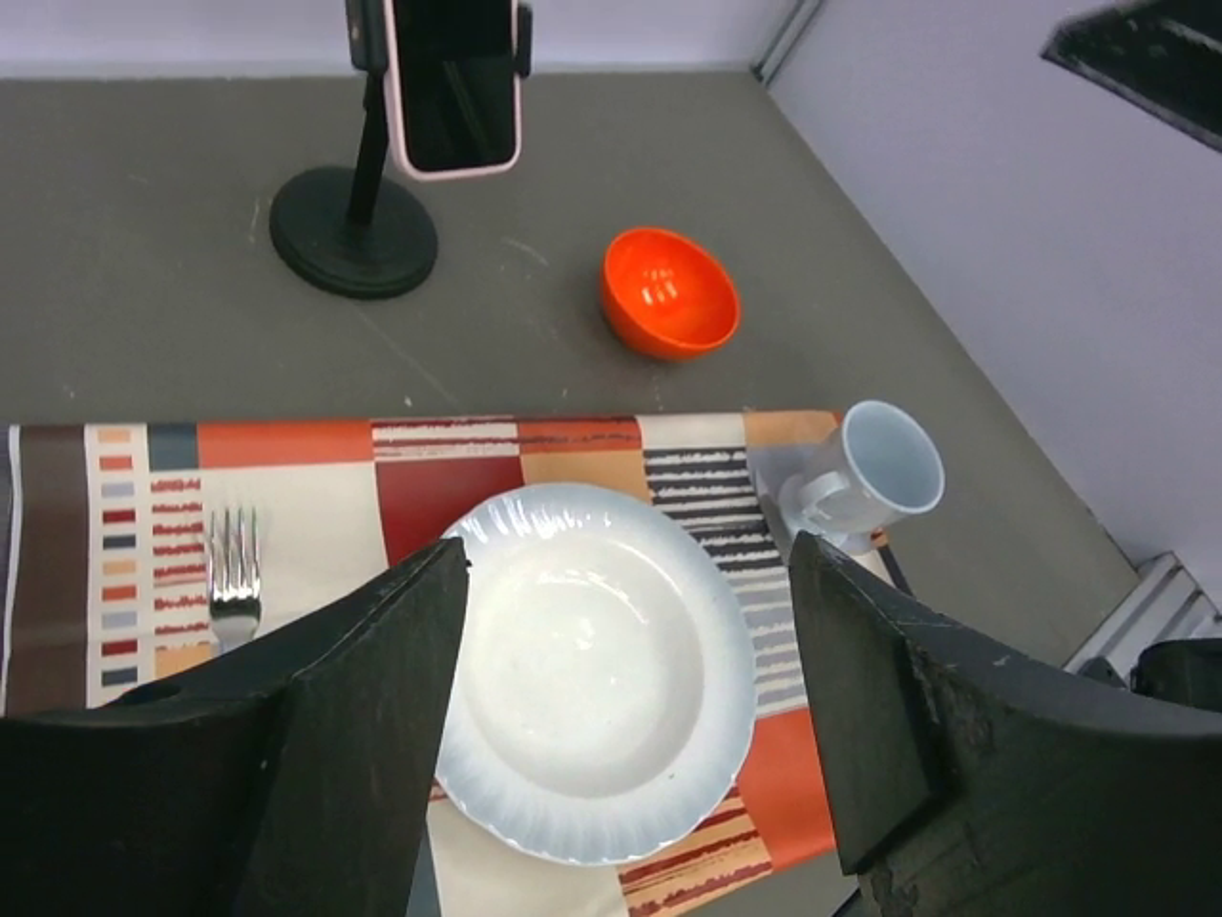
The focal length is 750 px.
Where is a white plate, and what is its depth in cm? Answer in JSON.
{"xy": [600, 721], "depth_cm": 42.4}
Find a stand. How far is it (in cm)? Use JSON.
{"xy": [354, 234], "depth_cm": 51.4}
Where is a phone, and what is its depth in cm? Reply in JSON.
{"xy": [451, 75], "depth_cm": 37.8}
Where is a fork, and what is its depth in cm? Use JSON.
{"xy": [231, 553], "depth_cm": 39.5}
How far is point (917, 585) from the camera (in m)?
0.595
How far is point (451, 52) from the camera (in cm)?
37.3
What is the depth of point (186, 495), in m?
0.398
